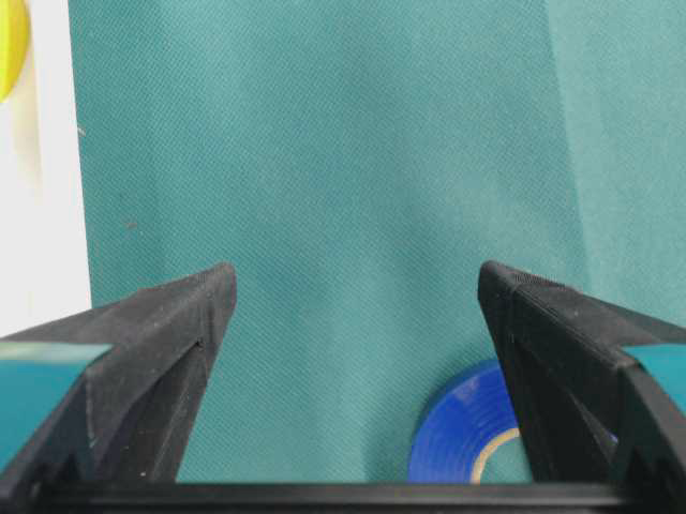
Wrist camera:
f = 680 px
**Question:** Camera-to-spot at pixel (422, 270) range? In millimeters, please. Answer in JSON.
**Answer:** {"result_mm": 227}

**Question:** Camera-to-spot at pixel (455, 338) range? In millimeters, please. Answer in JSON.
**Answer:** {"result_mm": 225}

**Question:** Camera-to-spot at pixel (379, 38) range? In millimeters, please. Answer in JSON.
**Answer:** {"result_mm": 231}

**Question:** Camera-to-spot at pixel (538, 339) range? In millimeters, please. Answer in JSON.
**Answer:** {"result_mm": 121}

